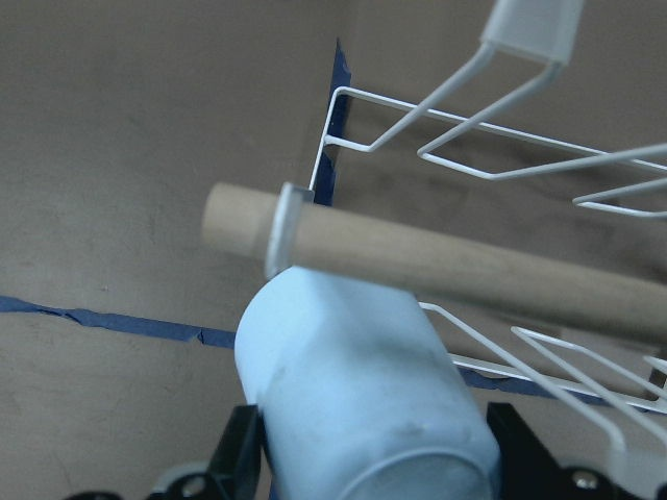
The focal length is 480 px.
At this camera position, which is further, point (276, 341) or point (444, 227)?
point (444, 227)

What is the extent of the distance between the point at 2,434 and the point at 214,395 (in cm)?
13.0

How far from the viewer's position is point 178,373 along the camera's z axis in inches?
11.06

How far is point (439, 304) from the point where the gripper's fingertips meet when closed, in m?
0.13

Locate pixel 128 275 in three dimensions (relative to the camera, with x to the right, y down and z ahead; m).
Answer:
(-0.120, 0.016, 0.275)

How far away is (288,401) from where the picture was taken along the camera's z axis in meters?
0.13

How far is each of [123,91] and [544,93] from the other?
0.757ft

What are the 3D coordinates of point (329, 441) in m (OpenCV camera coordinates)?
(-0.002, 0.045, 0.112)

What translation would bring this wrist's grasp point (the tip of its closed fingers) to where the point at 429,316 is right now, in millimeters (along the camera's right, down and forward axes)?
(41, -20, 119)

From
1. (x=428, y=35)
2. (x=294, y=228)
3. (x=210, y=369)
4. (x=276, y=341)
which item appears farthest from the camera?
(x=210, y=369)

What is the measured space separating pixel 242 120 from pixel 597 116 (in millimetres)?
196

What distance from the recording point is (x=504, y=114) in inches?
10.44

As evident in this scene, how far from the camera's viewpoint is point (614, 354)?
0.919 feet

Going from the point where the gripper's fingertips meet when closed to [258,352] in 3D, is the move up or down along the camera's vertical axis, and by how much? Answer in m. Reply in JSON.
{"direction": "up", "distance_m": 0.027}

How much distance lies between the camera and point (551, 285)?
3.78 inches

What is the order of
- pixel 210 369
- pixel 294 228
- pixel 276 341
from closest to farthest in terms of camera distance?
pixel 294 228 < pixel 276 341 < pixel 210 369

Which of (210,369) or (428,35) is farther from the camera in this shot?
(210,369)

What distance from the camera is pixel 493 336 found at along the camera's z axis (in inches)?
10.95

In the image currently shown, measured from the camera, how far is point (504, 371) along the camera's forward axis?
0.28 meters

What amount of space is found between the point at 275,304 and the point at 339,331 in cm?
3.2

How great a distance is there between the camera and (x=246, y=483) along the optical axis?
0.12m

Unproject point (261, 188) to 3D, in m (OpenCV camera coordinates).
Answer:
(-0.044, -0.033, 0.269)

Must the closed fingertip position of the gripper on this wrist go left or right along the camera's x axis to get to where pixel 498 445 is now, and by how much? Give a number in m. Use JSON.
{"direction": "right", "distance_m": 0.033}

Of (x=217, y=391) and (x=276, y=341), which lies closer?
(x=276, y=341)

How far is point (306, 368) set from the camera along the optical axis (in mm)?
129

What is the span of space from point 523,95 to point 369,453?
8.80 inches

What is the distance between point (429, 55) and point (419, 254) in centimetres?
20.1
